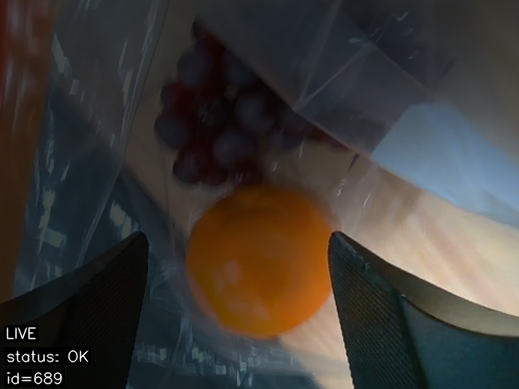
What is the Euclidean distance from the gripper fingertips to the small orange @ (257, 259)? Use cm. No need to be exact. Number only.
5
